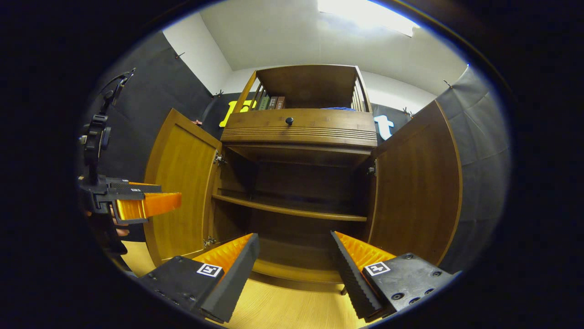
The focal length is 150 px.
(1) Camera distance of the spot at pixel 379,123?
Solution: about 101.9 centimetres
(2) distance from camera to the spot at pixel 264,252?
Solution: about 63.2 centimetres
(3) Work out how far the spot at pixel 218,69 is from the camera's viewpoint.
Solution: about 152.0 centimetres
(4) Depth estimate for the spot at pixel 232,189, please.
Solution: about 60.8 centimetres
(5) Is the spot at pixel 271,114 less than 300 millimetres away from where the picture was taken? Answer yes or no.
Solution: no
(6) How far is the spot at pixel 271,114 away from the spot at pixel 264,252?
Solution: about 73.7 centimetres
